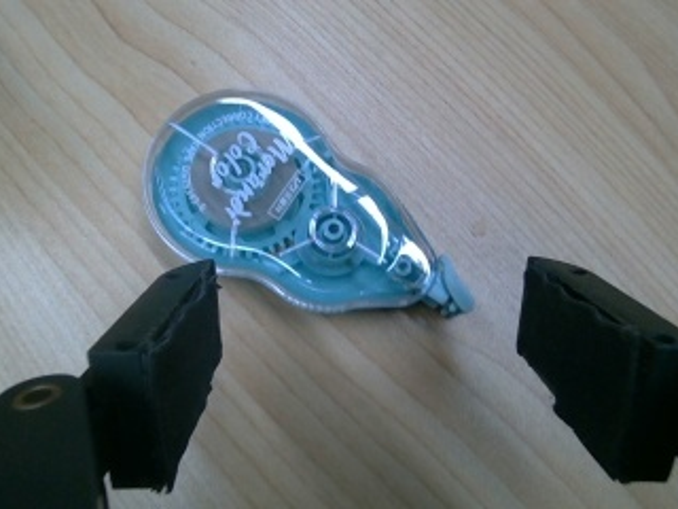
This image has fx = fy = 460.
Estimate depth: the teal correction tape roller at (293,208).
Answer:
Its depth is about 118 millimetres.
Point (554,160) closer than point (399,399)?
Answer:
no
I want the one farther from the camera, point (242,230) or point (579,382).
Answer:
The more distant is point (242,230).
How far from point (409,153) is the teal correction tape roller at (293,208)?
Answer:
I'd say 44 millimetres.
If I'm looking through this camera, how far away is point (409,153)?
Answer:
I'd say 141 millimetres.
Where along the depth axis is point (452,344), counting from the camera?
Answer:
Close to 127 millimetres.
